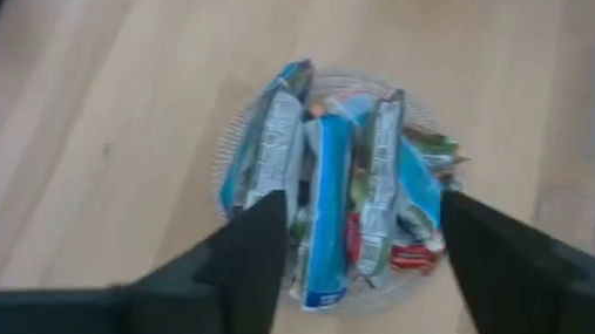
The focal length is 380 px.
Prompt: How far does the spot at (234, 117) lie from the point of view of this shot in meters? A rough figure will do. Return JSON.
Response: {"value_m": 0.31}

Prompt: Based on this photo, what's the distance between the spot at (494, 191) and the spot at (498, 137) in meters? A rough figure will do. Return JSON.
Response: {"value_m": 0.05}

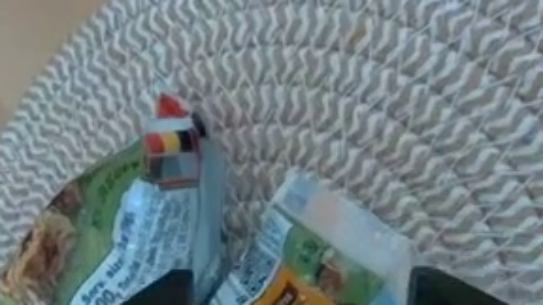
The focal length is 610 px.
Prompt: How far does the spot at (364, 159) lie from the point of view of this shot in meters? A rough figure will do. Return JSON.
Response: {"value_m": 0.14}

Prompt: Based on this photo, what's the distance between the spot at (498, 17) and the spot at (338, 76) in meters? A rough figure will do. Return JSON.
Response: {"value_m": 0.04}

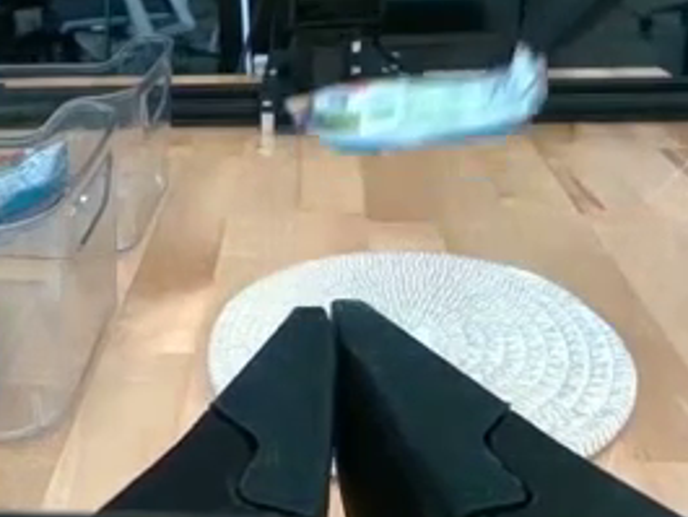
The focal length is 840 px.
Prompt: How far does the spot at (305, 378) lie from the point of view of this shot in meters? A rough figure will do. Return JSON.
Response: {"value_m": 0.08}

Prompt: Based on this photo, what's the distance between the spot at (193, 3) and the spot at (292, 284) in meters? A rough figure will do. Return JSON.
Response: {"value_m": 0.67}

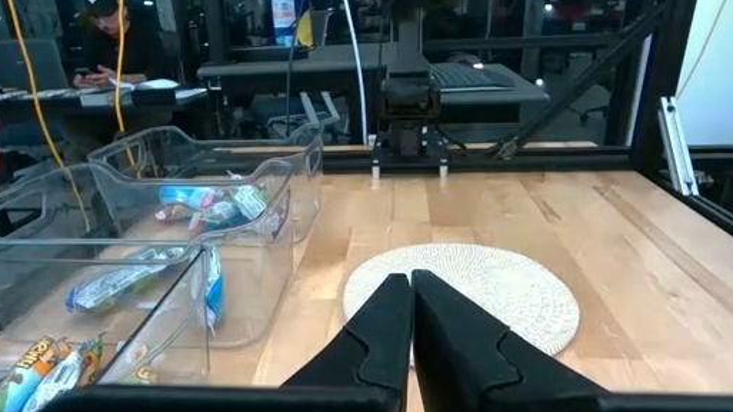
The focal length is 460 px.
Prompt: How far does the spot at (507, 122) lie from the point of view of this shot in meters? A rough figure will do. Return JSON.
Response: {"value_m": 1.08}

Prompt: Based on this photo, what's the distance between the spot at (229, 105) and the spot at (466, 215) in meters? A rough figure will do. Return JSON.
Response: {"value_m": 0.75}

